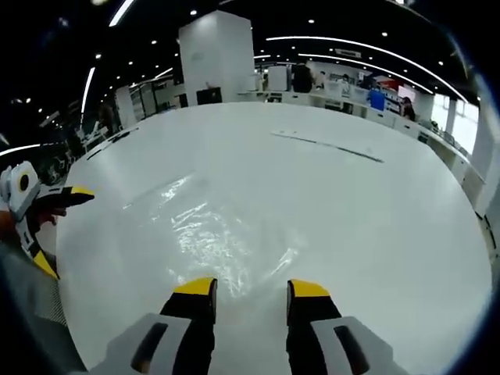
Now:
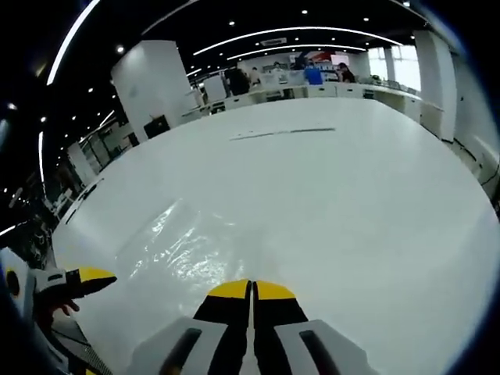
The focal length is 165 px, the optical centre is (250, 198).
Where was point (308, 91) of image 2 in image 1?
[368, 112]
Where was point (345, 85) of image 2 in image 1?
[404, 120]
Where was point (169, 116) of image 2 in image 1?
[225, 90]
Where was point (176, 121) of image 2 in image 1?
[231, 97]
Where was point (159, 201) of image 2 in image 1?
[182, 169]
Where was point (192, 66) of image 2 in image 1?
[262, 50]
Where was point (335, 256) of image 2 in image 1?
hidden
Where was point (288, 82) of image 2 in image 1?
[351, 97]
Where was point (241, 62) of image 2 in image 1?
[311, 62]
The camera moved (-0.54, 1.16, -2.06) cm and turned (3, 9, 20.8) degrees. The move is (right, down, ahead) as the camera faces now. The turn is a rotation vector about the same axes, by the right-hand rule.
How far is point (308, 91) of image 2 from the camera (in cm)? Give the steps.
In image 1: (368, 112)
Lens distortion: too large to triangulate
Estimated depth ≈ 170.6 cm
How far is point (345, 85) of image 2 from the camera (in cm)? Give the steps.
In image 1: (404, 120)
Lens distortion: too large to triangulate
Estimated depth ≈ 151.8 cm
